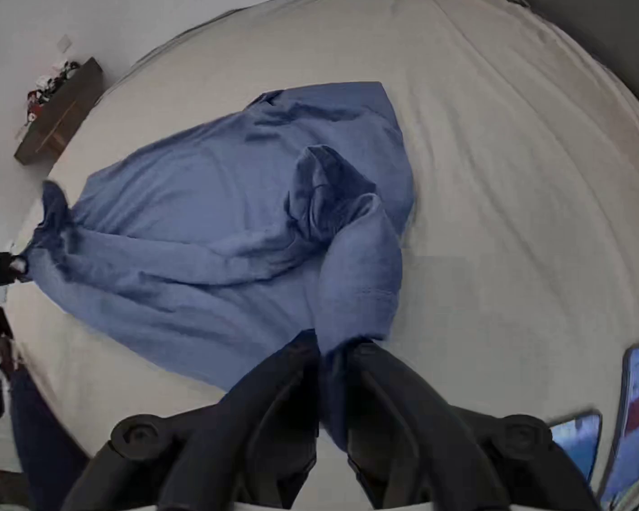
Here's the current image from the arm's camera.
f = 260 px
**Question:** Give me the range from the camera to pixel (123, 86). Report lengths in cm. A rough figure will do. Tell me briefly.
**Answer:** Depth: 77 centimetres.

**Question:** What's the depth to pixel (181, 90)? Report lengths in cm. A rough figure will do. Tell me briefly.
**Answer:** About 47 centimetres.

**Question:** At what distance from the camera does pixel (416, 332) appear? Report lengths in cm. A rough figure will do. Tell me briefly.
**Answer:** Around 18 centimetres.

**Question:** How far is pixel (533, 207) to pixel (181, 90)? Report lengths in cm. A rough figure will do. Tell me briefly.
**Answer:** Somewhere around 70 centimetres.

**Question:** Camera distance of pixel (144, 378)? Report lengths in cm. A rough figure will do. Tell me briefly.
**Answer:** About 23 centimetres.

